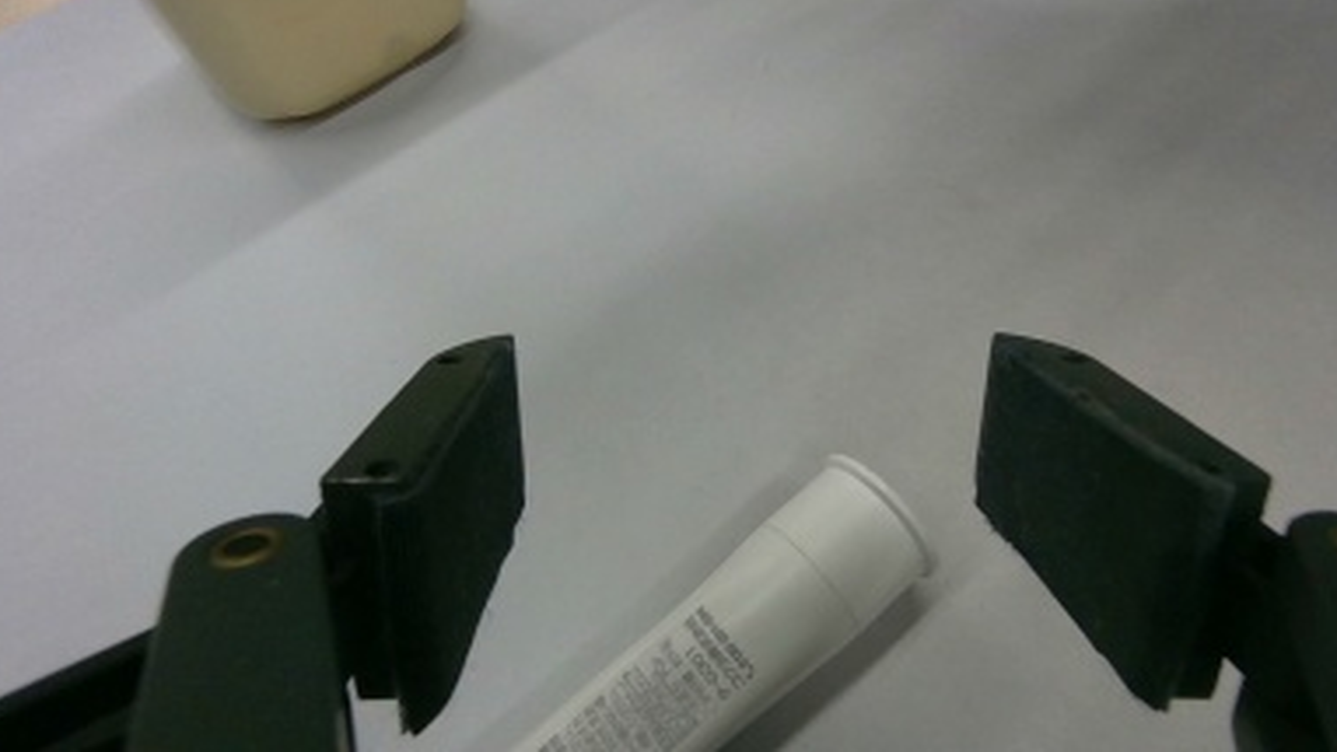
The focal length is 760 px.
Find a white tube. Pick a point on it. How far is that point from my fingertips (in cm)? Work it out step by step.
Where the fingertips would meet: pixel (753, 383), depth ≈ 11.4 cm
White tube: pixel (743, 631), depth ≈ 12.0 cm
Forward = object depth - fingertip depth = 12.0 - 11.4 = 0.6 cm
Right of the fingertips ≈ -0.1 cm
Down from the fingertips ≈ 4.0 cm
Straight-line distance = sqrt(forward^2 + right^2 + down^2) = sqrt(0.6^2 + (-0.1)^2 + 4.0^2) = 4.0 cm
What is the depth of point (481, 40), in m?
0.253
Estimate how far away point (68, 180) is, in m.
0.231
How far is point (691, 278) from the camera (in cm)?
18.8
